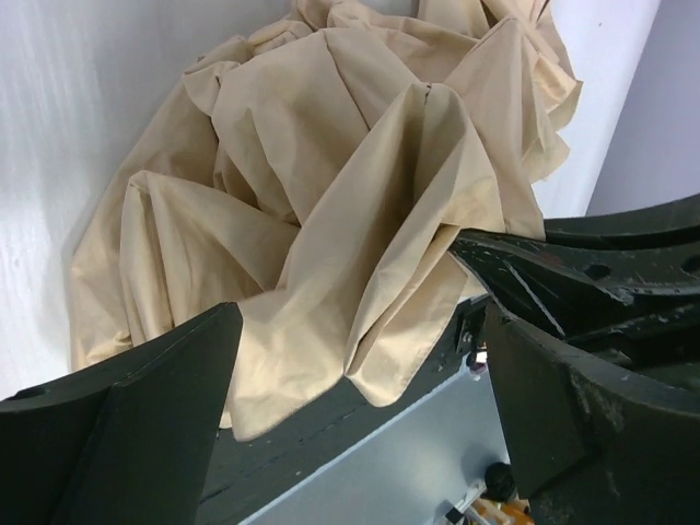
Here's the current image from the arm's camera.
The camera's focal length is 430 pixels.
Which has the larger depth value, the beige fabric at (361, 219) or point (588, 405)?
The beige fabric at (361, 219), by depth.
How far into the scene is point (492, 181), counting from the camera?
Depth: 17.7 centimetres.
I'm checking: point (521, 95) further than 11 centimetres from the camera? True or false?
true
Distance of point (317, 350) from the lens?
That's 19.0 centimetres.
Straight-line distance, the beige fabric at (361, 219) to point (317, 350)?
It comes to 6.4 centimetres.
